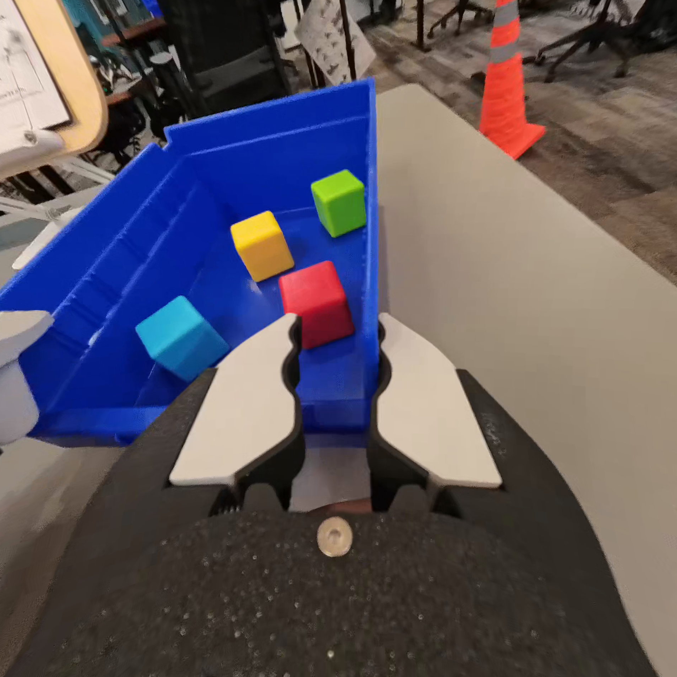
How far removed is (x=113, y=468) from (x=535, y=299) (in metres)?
0.24

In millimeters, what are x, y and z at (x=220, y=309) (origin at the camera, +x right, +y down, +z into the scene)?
(-108, -27, 264)

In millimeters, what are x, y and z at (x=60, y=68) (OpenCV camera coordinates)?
(-279, -272, 289)

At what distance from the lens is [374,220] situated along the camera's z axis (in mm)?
143

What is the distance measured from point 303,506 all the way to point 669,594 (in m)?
0.15

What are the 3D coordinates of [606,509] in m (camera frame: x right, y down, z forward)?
(0.121, 0.077, 0.130)

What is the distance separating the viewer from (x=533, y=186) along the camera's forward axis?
27.4 cm

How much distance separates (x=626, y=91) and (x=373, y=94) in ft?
8.42

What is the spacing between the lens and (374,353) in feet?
0.34

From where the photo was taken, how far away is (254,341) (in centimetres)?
10.5

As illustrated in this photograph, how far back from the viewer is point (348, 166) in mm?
292

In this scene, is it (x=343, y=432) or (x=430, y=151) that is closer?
(x=343, y=432)

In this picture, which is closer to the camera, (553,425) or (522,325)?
(553,425)

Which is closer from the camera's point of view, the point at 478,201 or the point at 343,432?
the point at 343,432

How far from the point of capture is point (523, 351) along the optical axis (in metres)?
0.18

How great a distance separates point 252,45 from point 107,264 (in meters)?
1.78

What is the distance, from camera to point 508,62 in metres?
1.25

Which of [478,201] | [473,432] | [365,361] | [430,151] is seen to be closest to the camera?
[473,432]

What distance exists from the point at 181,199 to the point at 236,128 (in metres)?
0.09

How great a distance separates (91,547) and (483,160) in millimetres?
415

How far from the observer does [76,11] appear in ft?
8.14

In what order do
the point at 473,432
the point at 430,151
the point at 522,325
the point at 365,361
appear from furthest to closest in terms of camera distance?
the point at 430,151 > the point at 522,325 > the point at 365,361 > the point at 473,432

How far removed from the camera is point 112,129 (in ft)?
7.25
